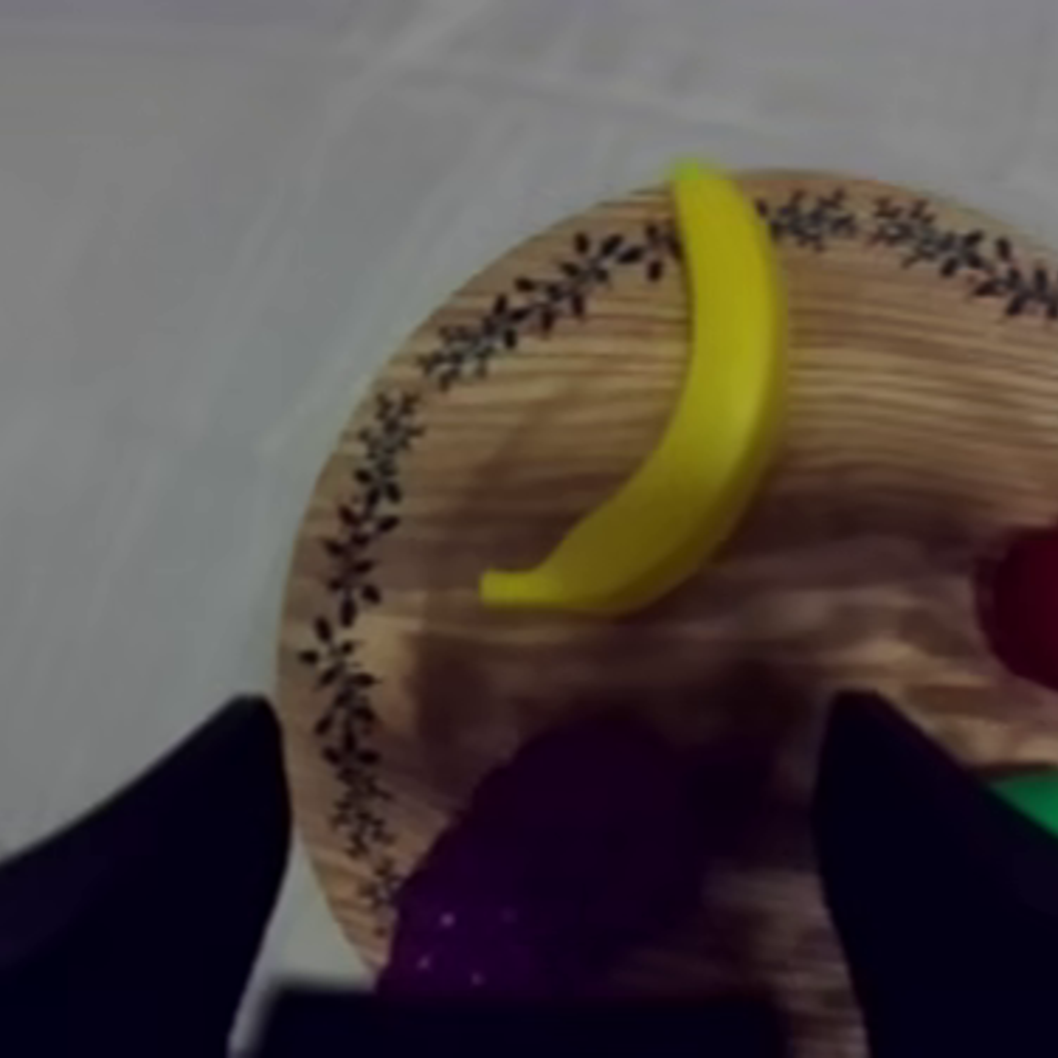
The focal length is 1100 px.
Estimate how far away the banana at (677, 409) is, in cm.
33.3
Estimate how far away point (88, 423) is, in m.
0.40
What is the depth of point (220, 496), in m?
0.38
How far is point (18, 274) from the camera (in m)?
0.42
